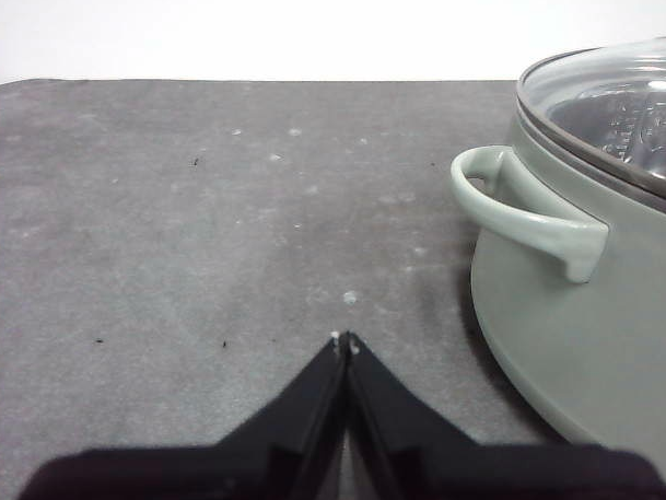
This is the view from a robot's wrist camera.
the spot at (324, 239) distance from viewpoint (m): 0.388
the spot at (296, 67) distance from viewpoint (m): 0.730
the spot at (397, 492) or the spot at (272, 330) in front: spot at (397, 492)
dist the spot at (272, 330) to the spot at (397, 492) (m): 0.243
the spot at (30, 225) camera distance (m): 0.406
